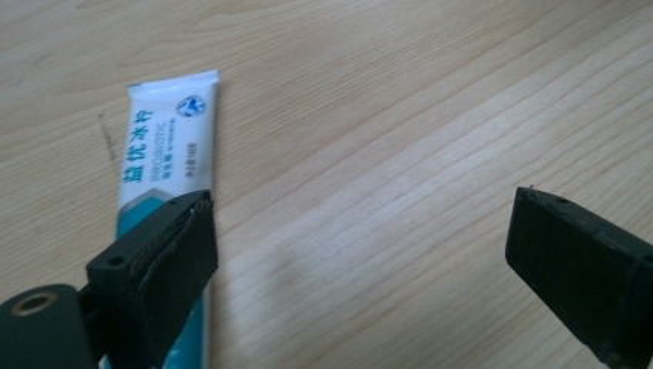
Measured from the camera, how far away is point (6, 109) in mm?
176

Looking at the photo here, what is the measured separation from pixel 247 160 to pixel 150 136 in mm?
42

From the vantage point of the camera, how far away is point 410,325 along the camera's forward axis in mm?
127

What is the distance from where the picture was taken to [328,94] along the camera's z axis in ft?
0.54

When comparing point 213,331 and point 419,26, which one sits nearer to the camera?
point 213,331

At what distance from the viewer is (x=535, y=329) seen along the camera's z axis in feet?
0.40

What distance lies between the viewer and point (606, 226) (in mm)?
69

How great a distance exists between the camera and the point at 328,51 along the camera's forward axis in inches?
6.76

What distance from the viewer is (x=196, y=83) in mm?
159

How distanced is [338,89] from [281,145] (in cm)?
3.9

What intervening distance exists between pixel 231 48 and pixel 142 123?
0.06 metres

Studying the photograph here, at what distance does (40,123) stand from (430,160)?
19.7cm

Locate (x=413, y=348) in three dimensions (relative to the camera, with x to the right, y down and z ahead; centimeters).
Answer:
(3.2, 6.1, 12.4)

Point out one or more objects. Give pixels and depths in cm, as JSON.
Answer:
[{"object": "toothpaste tube", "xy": [165, 168], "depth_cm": 13.7}]

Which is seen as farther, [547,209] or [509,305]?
[509,305]

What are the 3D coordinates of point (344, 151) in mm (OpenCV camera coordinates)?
(8, -15, 153)

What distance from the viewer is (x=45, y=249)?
5.85 inches
